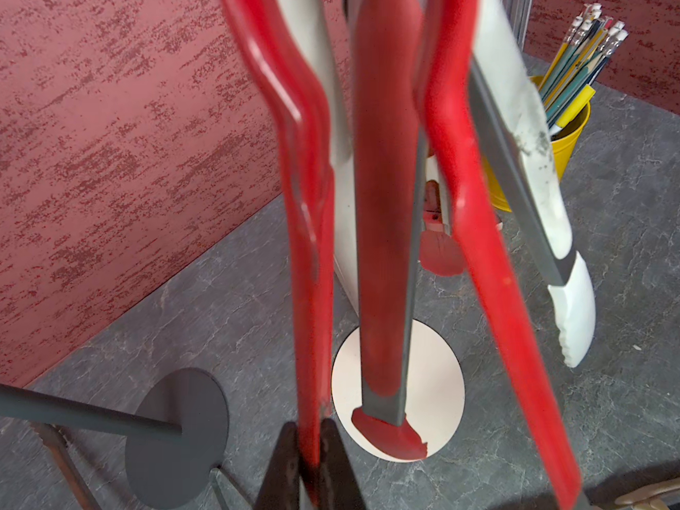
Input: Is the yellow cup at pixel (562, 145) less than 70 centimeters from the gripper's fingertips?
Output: Yes
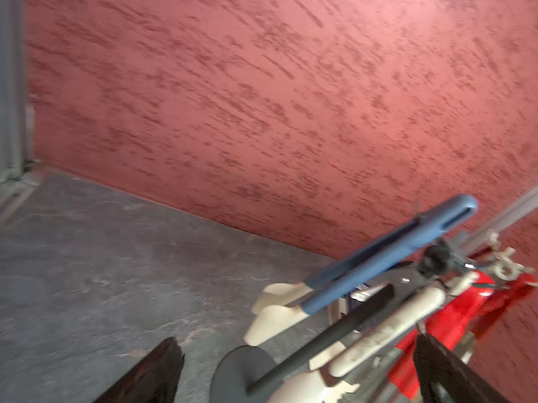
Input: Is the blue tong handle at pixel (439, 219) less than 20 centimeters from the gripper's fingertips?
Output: Yes
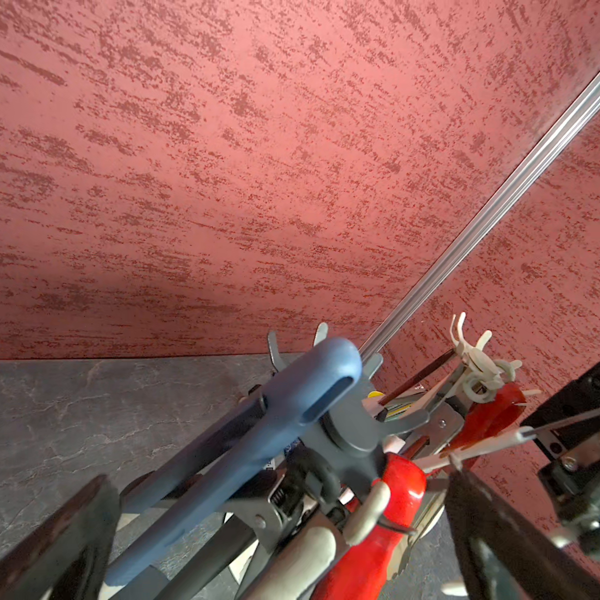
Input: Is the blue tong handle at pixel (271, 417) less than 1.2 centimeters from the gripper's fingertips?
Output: No
